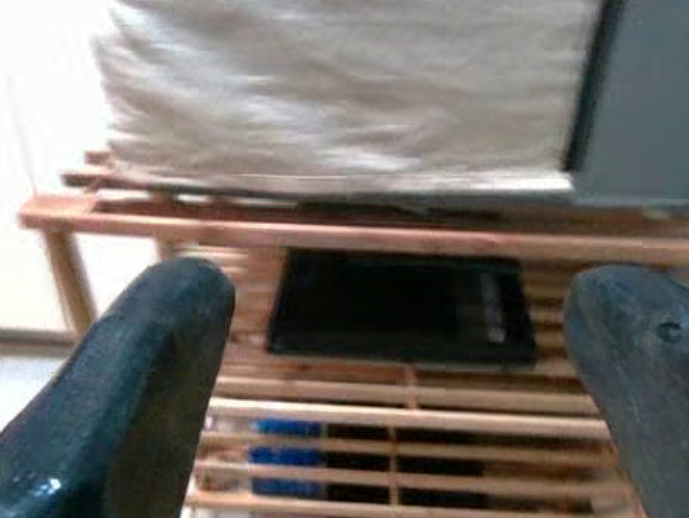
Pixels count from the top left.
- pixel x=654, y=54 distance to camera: 39.3cm
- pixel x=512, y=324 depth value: 66.6cm
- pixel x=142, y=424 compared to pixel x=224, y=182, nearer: pixel x=142, y=424
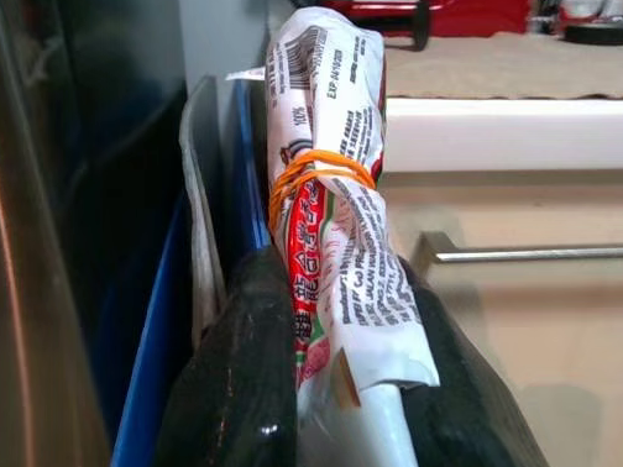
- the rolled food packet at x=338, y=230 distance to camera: 8.6cm
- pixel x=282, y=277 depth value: 8.3cm
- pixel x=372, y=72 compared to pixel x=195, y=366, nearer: pixel x=195, y=366
